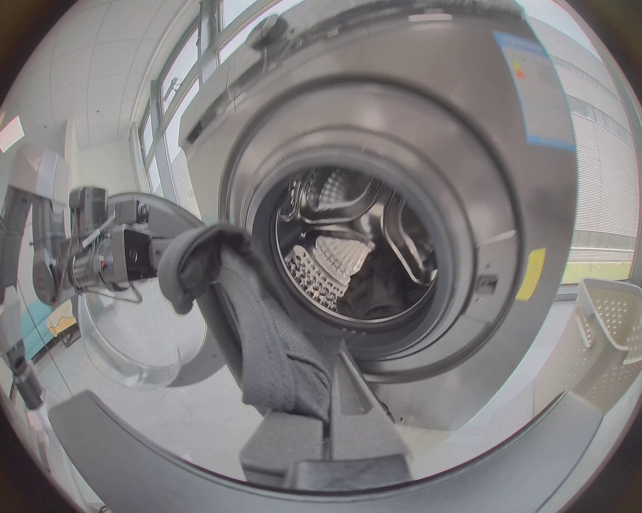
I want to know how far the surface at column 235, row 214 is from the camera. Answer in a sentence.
The z-distance from the camera to the surface at column 235, row 214 is 283 mm.
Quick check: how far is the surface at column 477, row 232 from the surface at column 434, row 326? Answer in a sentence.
The surface at column 477, row 232 and the surface at column 434, row 326 sit about 124 mm from each other.
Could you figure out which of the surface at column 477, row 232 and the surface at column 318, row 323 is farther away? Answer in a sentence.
Comparing the surface at column 318, row 323 and the surface at column 477, row 232, the more distant object is the surface at column 318, row 323.
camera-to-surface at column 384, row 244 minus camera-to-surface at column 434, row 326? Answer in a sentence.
Relative to the surface at column 434, row 326, the surface at column 384, row 244 is further back by 277 mm.
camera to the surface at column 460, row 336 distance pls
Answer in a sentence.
In camera coordinates, the surface at column 460, row 336 has a depth of 170 mm.
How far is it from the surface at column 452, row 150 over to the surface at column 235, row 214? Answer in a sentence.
Between the surface at column 452, row 150 and the surface at column 235, row 214, the distance is 314 mm.
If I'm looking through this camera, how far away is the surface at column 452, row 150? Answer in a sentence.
Seen from the camera, the surface at column 452, row 150 lies at a depth of 111 mm.
